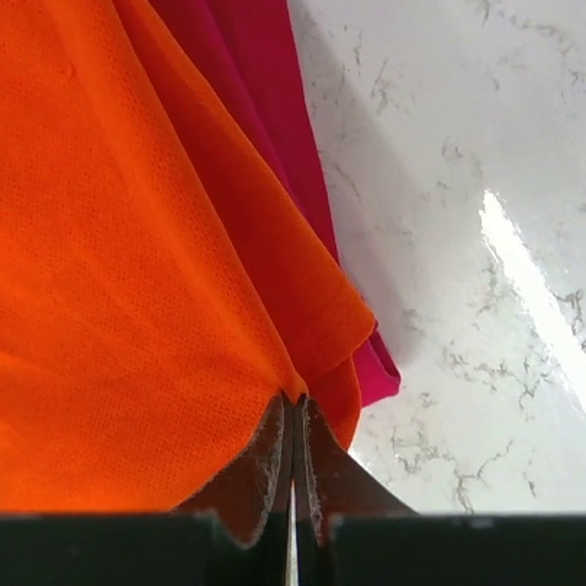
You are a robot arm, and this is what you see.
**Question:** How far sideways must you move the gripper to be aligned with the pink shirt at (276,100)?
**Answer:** Left by 0.6 cm.

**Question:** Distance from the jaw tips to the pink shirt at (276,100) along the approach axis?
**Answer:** About 9.8 cm.

